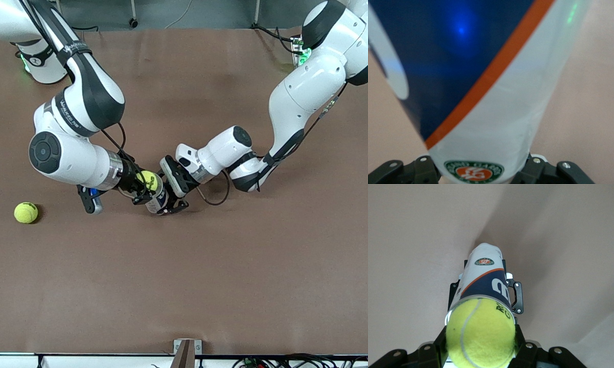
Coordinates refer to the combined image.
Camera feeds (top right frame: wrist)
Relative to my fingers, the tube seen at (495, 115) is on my right.
